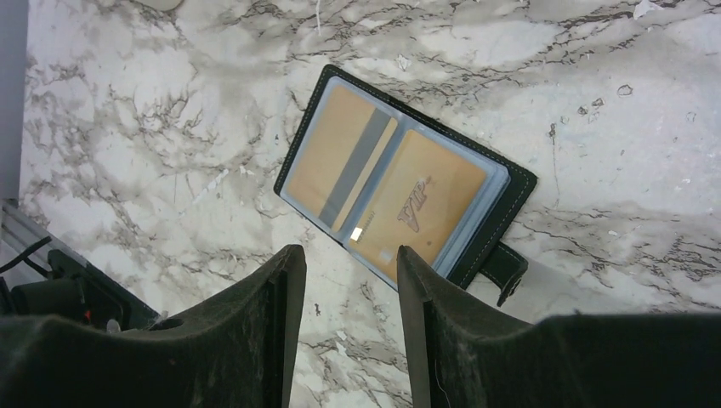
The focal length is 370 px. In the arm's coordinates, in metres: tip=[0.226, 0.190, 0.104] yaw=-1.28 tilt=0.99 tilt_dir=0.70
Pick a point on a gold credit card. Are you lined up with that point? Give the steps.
Gold credit card: pixel (431, 182)
Where the gripper would land if lowered straight down: (425, 238)
Offset right in the image ≈ 0.005 m
Offset up in the image ≈ 0.033 m
Image right, in the arm's axes = (cos(yaw), sin(yaw)) = (cos(-1.28), sin(-1.28)) = (0.287, -0.958)
Image up, in the arm's axes = (-sin(yaw), cos(yaw)) = (0.958, 0.287)
Move = offset right · image right + offset up · image up = 0.005 · (0.287, -0.958) + 0.033 · (0.958, 0.287) = (0.033, 0.005) m
Target = tip + move = (0.226, 0.190) + (0.033, 0.005) = (0.259, 0.195) m
Distance to move = √(0.033² + 0.005²) = 0.033 m
Lined up (within 0.02 m)? 0.033 ≥ 0.02, so no
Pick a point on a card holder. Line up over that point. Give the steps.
Card holder: pixel (388, 178)
Where the gripper would land if lowered straight down: (425, 238)
Offset right in the image ≈ -0.023 m
Offset up in the image ≈ 0.036 m
Image right, in the arm's axes = (cos(yaw), sin(yaw)) = (cos(-1.28), sin(-1.28)) = (0.287, -0.958)
Image up, in the arm's axes = (-sin(yaw), cos(yaw)) = (0.958, 0.287)
Move = offset right · image right + offset up · image up = -0.023 · (0.287, -0.958) + 0.036 · (0.958, 0.287) = (0.028, 0.032) m
Target = tip + move = (0.226, 0.190) + (0.028, 0.032) = (0.254, 0.222) m
Distance to move = √(0.028² + 0.032²) = 0.043 m
Lined up already (within 0.02 m)? 0.043 ≥ 0.02, so no
